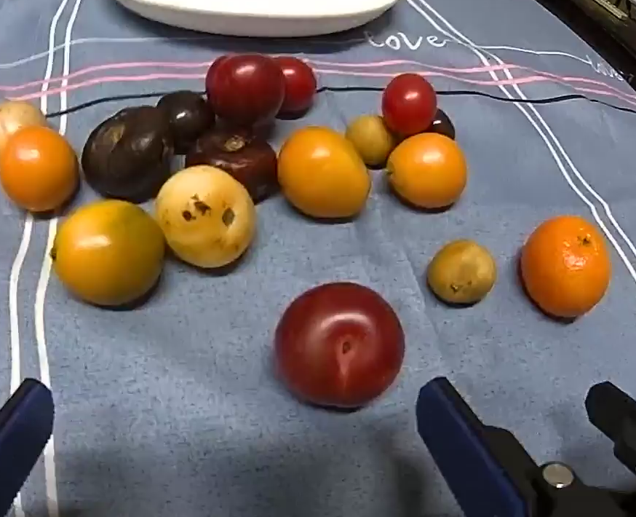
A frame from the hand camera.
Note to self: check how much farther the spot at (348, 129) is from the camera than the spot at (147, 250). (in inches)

2.9 inches.

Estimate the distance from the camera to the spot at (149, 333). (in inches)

6.0 inches.

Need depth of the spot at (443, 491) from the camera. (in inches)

5.4 inches.

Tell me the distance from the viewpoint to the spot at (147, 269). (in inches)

5.8 inches.

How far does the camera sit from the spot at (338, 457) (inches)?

5.5 inches.

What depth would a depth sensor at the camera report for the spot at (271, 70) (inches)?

7.8 inches.

